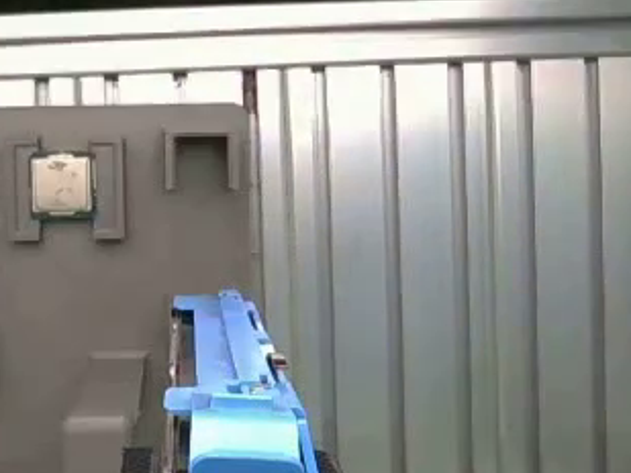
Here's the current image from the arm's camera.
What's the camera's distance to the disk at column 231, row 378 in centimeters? Approx. 16.6 cm.
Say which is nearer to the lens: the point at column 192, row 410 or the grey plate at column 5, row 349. The point at column 192, row 410.
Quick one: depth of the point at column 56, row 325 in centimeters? Approx. 45.0 cm.
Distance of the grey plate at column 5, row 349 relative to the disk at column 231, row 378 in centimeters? Approx. 32.5 cm.
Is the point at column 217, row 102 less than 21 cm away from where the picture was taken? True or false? False.
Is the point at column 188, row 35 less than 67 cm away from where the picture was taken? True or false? True.
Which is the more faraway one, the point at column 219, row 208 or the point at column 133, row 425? The point at column 219, row 208.
